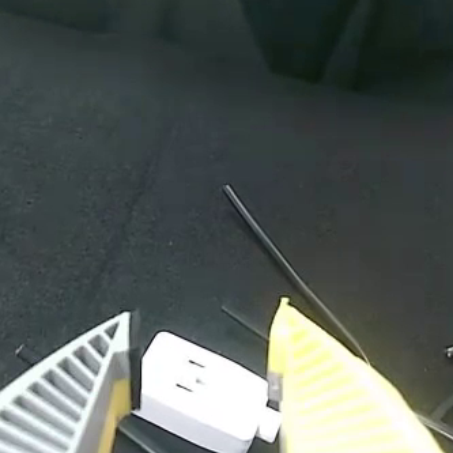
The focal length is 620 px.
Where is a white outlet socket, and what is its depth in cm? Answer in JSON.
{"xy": [196, 395], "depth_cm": 22.6}
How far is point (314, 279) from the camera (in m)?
0.301
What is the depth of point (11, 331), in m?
0.259
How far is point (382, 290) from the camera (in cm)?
30.1
